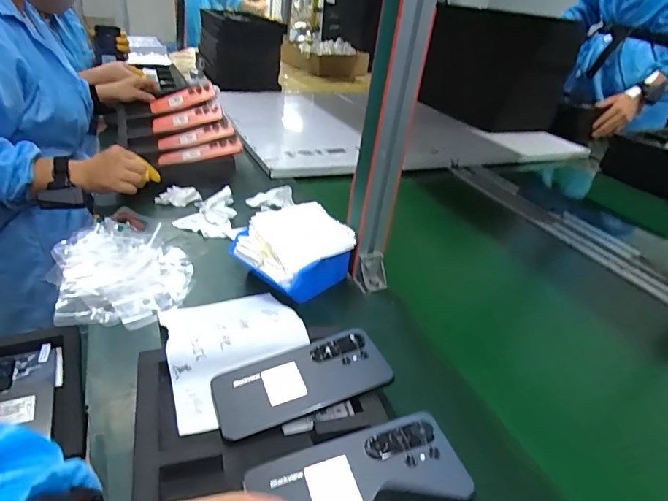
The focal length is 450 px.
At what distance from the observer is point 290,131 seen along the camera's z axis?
67.07 inches

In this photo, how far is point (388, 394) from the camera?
1.615 ft

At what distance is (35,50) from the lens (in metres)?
0.814

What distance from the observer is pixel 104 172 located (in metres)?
0.739

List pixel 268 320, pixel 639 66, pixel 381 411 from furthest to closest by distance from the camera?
1. pixel 639 66
2. pixel 268 320
3. pixel 381 411

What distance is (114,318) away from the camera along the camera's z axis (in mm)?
523

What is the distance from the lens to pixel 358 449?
14.89 inches

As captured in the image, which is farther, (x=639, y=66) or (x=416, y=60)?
(x=639, y=66)

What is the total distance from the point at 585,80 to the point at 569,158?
630 mm

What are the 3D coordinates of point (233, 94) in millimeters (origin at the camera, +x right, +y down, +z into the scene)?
(-338, -518, 1478)

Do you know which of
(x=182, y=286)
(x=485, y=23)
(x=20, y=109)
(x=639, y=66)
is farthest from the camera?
(x=639, y=66)

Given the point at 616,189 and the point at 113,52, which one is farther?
the point at 113,52

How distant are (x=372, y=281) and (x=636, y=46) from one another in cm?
157.0

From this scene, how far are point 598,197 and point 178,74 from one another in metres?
1.534

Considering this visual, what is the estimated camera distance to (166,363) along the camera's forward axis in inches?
17.45

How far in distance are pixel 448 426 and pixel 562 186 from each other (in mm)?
1515

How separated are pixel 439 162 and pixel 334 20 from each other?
5.155ft

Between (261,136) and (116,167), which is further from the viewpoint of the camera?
(261,136)

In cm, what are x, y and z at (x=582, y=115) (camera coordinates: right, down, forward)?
(82.0, -44.8, 158.3)

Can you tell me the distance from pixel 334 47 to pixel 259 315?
70.96 inches

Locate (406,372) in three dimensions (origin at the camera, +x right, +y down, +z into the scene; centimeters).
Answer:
(8.0, 13.8, 51.7)

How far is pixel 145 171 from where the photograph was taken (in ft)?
2.538

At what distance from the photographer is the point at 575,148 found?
137.0 cm
